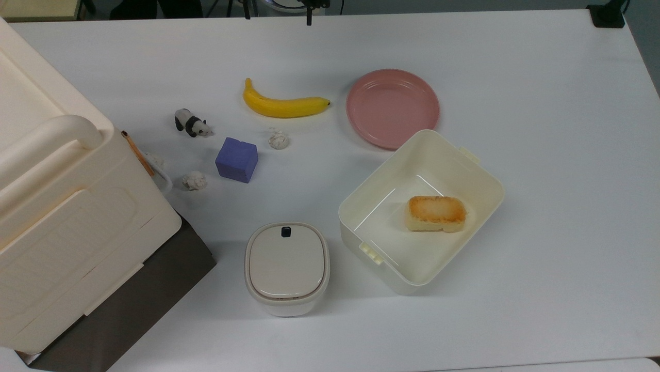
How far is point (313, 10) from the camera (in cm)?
66.9
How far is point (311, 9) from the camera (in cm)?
66.0
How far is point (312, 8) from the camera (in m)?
0.657
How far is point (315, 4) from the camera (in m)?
0.656
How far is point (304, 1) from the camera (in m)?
0.645
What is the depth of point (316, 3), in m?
0.656
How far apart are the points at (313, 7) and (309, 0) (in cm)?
1.3
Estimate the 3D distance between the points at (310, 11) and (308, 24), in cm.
2.5
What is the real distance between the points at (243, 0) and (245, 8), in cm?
1.8
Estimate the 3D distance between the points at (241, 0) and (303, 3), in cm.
8.9
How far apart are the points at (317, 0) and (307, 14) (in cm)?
3.0
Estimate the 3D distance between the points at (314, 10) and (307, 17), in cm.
1.5
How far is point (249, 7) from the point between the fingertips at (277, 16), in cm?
4.4
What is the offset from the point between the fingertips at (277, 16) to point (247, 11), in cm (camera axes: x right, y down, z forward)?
-4.2, -0.2, -1.7
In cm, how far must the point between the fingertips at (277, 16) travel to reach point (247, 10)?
4.6
